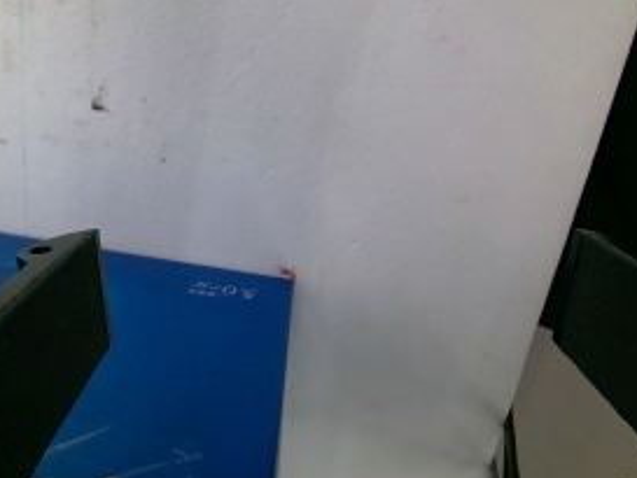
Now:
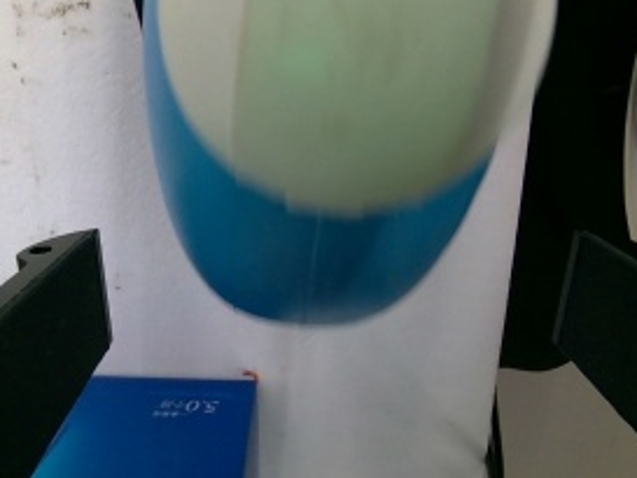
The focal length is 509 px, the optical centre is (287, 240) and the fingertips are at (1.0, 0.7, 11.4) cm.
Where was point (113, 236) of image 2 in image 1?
[165, 102]
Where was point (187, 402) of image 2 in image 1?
[224, 286]
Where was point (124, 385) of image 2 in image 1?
[160, 264]
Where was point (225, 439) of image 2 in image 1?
[263, 338]
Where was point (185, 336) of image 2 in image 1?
[226, 222]
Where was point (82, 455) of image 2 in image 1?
[125, 331]
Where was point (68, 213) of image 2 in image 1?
[122, 69]
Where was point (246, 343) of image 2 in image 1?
[288, 239]
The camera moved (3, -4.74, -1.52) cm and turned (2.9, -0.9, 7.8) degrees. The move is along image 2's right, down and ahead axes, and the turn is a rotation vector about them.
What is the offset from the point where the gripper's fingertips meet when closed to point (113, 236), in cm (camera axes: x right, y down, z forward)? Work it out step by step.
Same point in image 1: (165, 102)
Lens distortion: small
Without the rotation = (165, 102) rotated by (-2.9, 0.9, -7.8) degrees = (159, 147)
Parallax in y = 147 − 236 = -89 px
Pixels from centre = 147 − 240 = -93 px
Depth = (focal length × move down − pixels from centre × move ahead) / parallax = (509 × (-4.74) − (-93) × (-1.52)) / (-89) = (-2412.66 − 141.36) / (-89) = -2554.02 / (-89) = 28.7 cm
Right of the camera = (x − centre x) × depth / focal length = (113 − 287) × 28.7 / 509 = -9.8 cm
Down from the camera = (y − centre y) × depth / focal length = (236 − 240) × 28.7 / 509 = -0.2 cm
Offset = (right, down, depth) − fingertips = (-9.8, -0.2, 28.7) − (1.0, 0.7, 11.4) = (-10.8, -0.9, 17.3) cm
Between the fingers? no
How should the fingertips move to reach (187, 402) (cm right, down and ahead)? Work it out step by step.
Same point in image 1: (224, 286)
Lens distortion: small
Without the rotation = (224, 286) rotated by (-2.9, 0.9, -7.8) degrees = (240, 320)
Parallax in y = 320 − 402 = -82 px
Pixels from centre = 320 − 240 = 80 px
Depth = (focal length × move down − pixels from centre × move ahead) / parallax = (509 × (-4.74) − 80 × (-1.52)) / (-82) = (-2412.66 − (-121.6)) / (-82) = -2291.06 / (-82) = 27.9 cm
Right of the camera = (x − centre x) × depth / focal length = (187 − 287) × 27.9 / 509 = -5.5 cm
Down from the camera = (y − centre y) × depth / focal length = (402 − 240) × 27.9 / 509 = 8.9 cm
Offset = (right, down, depth) − fingertips = (-5.5, 8.9, 27.9) − (1.0, 0.7, 11.4) = (-6.5, 8.2, 16.5) cm
Between the fingers? no
